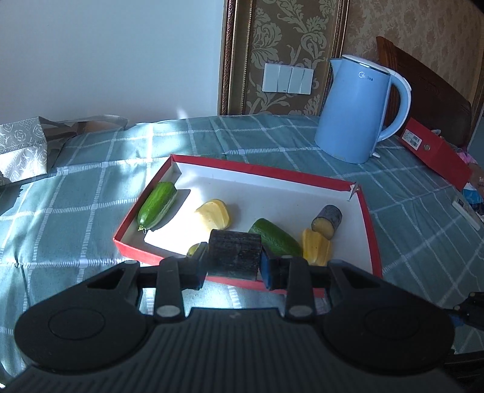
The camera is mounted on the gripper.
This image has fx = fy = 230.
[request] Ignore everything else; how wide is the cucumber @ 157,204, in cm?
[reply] Approx. 3 cm.
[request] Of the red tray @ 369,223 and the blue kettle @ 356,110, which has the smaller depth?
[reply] The red tray.
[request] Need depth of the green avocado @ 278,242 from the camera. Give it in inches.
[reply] Approx. 10 in.
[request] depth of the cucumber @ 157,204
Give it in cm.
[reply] Approx. 27 cm.
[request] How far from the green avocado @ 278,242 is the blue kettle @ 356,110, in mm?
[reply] Approx. 348 mm.
